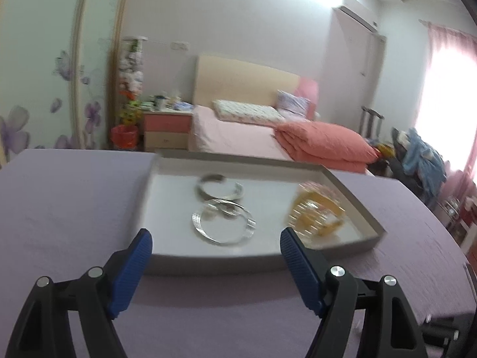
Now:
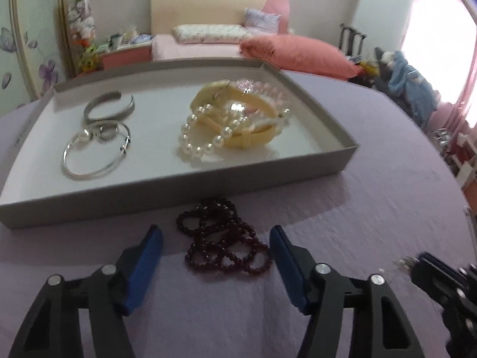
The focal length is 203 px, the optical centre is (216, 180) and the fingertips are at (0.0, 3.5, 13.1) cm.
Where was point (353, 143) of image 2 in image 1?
[383, 231]
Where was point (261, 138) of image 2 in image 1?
[333, 229]
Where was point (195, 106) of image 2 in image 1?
[295, 204]
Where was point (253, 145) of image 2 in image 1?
[327, 233]
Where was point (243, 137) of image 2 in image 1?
[326, 228]
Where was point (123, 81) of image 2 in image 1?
[220, 165]
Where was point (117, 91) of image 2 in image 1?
[221, 174]
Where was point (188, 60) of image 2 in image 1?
[270, 159]
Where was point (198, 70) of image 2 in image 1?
[276, 169]
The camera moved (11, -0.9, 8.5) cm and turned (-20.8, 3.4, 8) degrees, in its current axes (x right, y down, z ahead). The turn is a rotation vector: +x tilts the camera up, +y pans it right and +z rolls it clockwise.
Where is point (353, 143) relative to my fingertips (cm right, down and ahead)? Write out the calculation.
Same point in image 1: (383, 231)
Lens distortion: too large to triangulate
Depth by eye ≈ 15.4 cm
Right of the camera ≈ 12.6 cm
Down from the camera ≈ -3.4 cm
From the fingertips = (right, down, depth) − fingertips = (12.6, -3.4, 15.4) − (0.0, 3.5, 13.1) = (12.6, -6.9, 2.3) cm
Between the fingers? no
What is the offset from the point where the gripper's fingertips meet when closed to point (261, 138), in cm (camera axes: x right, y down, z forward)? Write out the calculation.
Same point in image 1: (333, 229)
Lens distortion: too large to triangulate
Depth by eye ≈ 16.4 cm
Right of the camera = (x − centre x) × depth / focal length = (261 − 216) × 16.4 / 203 = 3.6 cm
Down from the camera = (y − centre y) × depth / focal length = (138 − 180) × 16.4 / 203 = -3.4 cm
From the fingertips = (right, down, depth) − fingertips = (3.6, -3.4, 16.4) − (0.0, 3.5, 13.1) = (3.6, -6.9, 3.3) cm
Between the fingers? no
